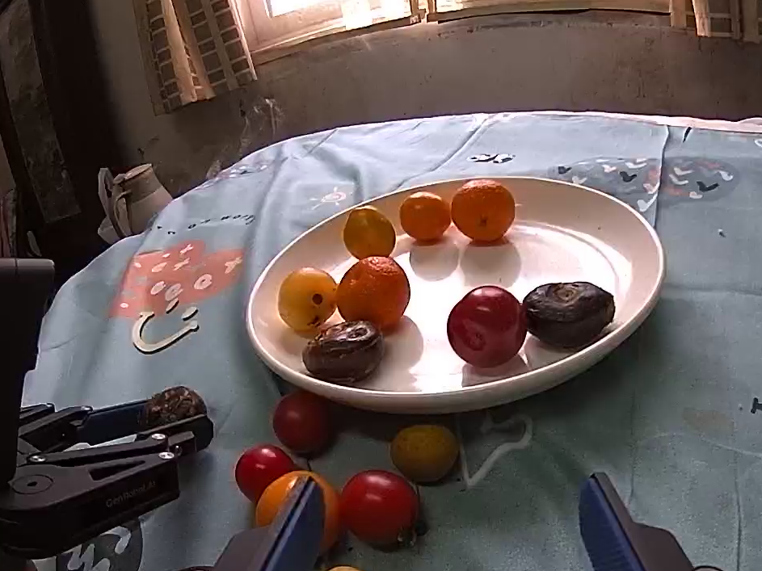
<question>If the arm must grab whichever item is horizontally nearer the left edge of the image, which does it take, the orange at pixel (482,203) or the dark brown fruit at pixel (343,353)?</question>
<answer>The dark brown fruit</answer>
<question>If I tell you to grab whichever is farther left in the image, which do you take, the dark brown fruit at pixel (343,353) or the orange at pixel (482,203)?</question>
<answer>The dark brown fruit</answer>
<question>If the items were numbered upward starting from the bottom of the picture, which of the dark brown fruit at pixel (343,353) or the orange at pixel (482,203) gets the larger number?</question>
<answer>The orange</answer>
